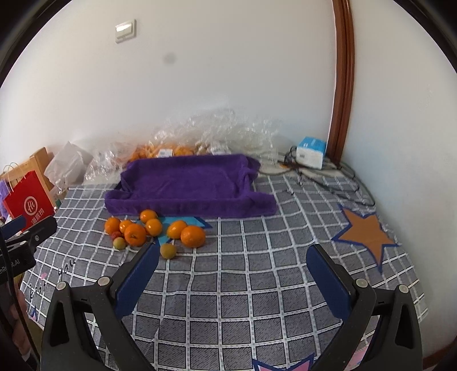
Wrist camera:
To get to the dull yellow fruit at 167,249, does the purple towel at 183,186 need to travel up or down in the frame?
down

Please say whether the large orange at 192,236 is too wide for gripper fingers that open to 3 inches. Reply YES or NO.
NO

To end up at the large orange at 192,236, does the purple towel at 183,186 have to move farther from the camera or closer to it?
closer

